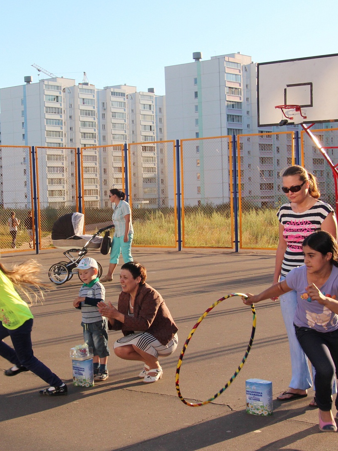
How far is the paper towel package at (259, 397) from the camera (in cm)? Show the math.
Endpoints: (259, 379), (259, 415)
Real size ≈ 27.6 cm
Size in pixels = 415 - 379 = 36 px
Focal length ≈ 620 px
Depth = focal length × real size / size in pixels = 620 × 27.6 / 36 = 475.3 cm
